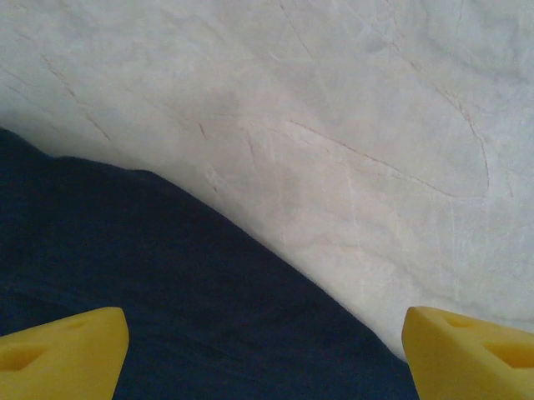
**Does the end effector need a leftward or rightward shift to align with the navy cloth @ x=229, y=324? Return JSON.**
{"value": "left"}

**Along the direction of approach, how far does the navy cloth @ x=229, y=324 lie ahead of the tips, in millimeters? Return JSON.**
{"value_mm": 54}

